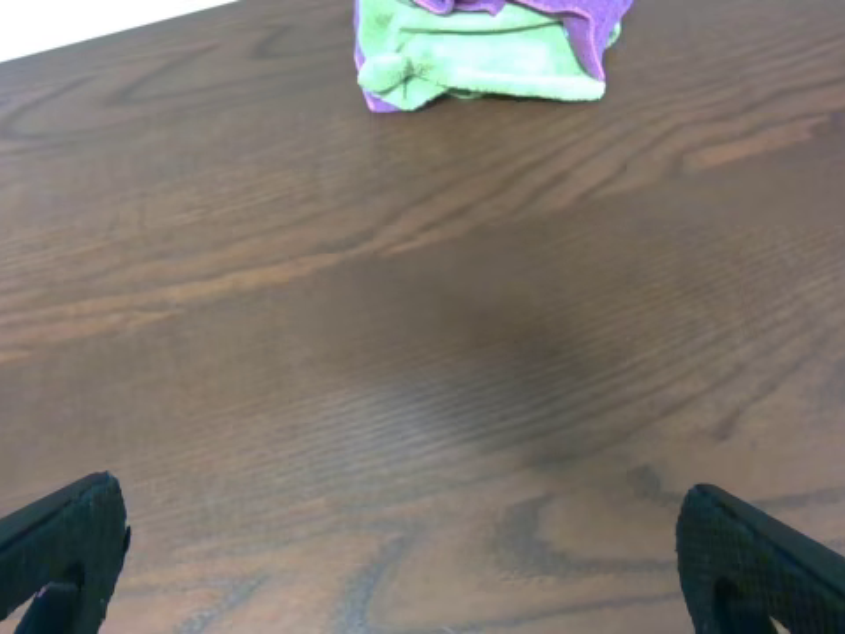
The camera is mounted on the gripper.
Lining the jaws up with the cloth at [458, 53] requires a translation of 0.042 meters right and 0.072 meters up.
Only counting the approach direction, the cloth at [458, 53] is forward of the fingertip plane by 0.383 meters.
